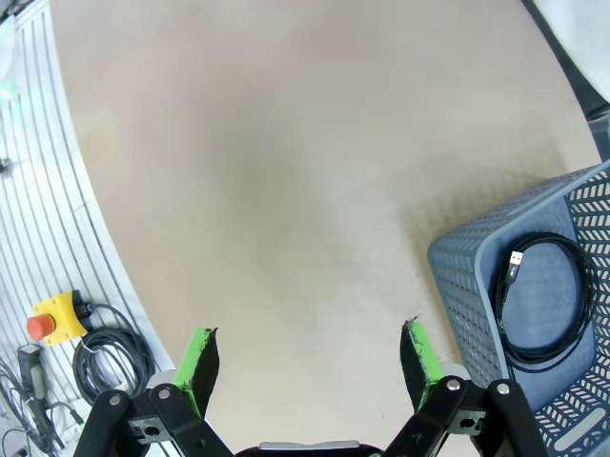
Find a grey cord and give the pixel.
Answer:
(112,354)

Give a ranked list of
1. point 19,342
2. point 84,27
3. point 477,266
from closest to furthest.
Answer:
point 477,266, point 84,27, point 19,342

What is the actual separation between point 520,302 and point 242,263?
313mm

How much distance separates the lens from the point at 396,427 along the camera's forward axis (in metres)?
0.347

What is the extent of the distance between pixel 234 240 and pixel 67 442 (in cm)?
58.8

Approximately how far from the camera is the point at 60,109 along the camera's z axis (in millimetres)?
469

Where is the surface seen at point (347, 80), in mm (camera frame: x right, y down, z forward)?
(43, -162, 330)

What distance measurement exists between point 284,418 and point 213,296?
0.157 meters

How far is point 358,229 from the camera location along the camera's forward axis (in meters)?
0.337

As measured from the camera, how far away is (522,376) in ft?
1.132

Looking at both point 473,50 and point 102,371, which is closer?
point 473,50

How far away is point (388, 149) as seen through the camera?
0.333m

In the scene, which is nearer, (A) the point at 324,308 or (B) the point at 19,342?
(A) the point at 324,308

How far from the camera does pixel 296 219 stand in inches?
13.22

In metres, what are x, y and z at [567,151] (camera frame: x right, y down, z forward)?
(0.328, -0.107, 0.334)

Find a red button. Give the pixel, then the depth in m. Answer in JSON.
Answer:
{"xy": [50, 323], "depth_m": 0.417}

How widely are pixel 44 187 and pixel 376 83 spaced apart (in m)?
0.553

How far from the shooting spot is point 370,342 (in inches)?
13.46

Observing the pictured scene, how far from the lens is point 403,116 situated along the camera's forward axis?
332mm
